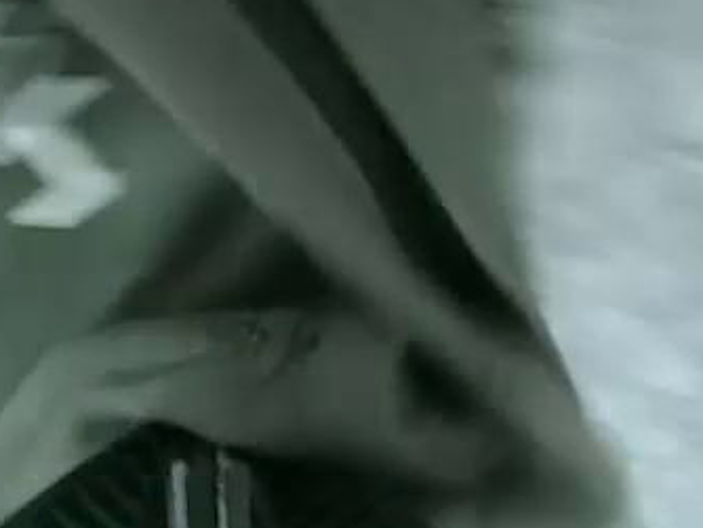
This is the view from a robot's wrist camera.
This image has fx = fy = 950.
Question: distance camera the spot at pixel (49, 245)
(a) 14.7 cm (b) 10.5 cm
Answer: a

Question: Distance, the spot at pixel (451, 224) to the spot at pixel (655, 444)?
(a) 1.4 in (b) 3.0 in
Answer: b

